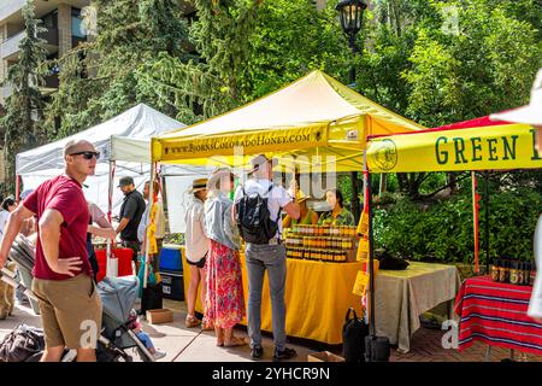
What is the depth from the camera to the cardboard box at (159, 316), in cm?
665.8
